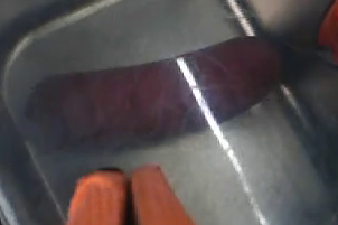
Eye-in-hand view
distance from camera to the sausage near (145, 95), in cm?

18.8 cm, roughly.

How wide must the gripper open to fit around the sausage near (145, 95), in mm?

Something like 28 mm.

